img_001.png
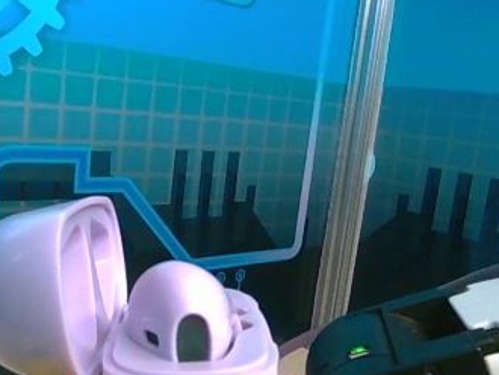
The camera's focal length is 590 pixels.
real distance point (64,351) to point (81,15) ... 57.9 cm.
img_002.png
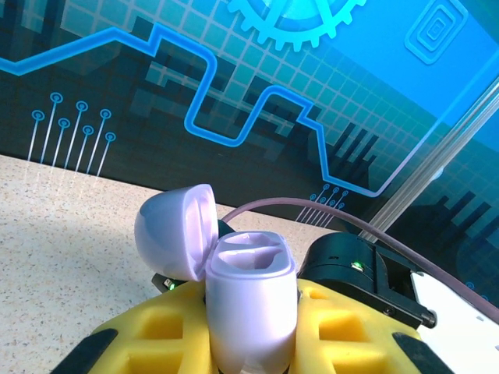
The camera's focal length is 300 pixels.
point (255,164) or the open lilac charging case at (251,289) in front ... The open lilac charging case at (251,289).
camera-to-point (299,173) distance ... 73.7 cm.
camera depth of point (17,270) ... 35.9 cm.
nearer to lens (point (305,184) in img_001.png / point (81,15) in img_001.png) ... Point (81,15) in img_001.png.
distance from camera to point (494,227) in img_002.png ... 69.9 cm.
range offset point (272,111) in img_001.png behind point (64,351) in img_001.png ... 74.3 cm.
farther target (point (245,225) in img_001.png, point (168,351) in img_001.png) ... Point (245,225) in img_001.png.
